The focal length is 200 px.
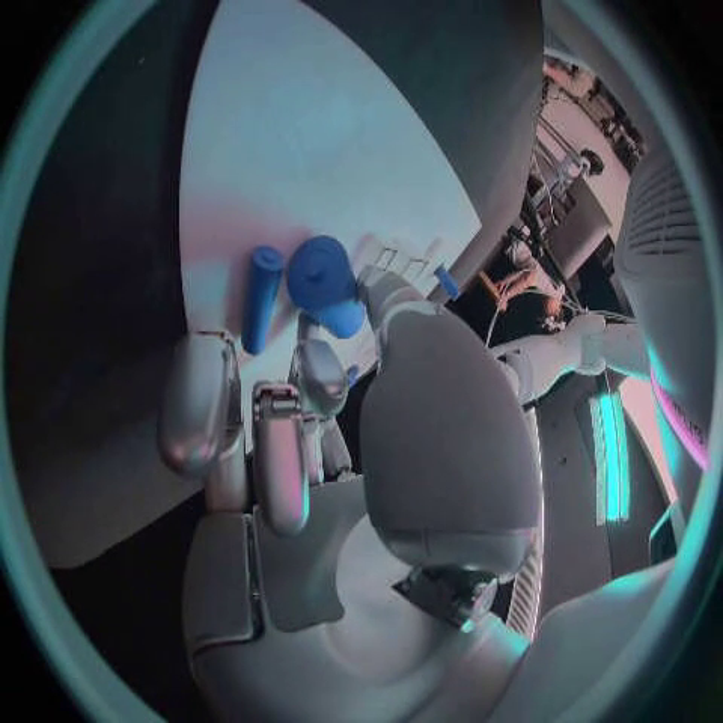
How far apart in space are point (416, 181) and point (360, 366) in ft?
1.040

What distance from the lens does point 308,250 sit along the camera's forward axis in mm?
98

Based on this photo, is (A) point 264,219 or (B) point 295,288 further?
(B) point 295,288

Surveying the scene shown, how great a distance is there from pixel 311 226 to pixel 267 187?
0.031 metres

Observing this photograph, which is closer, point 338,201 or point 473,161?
point 338,201

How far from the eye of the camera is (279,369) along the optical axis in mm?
172

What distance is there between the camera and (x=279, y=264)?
0.078 m

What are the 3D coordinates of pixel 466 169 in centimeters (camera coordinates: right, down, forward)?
(9.7, -13.5, 13.2)

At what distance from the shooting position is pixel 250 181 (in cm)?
5.6

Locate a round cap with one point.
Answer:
[323, 283]

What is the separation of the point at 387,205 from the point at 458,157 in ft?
0.250

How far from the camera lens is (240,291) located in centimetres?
8.8

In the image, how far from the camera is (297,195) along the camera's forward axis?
7.4 cm

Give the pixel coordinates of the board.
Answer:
[302,134]

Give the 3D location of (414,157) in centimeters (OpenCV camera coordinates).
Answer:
(3.5, -9.7, 9.4)

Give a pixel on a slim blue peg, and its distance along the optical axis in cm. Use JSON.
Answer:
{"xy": [261, 295], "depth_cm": 8.1}

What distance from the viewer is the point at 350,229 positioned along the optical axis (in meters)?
0.110

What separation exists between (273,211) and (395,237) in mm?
101

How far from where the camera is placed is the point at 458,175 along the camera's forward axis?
5.20 inches
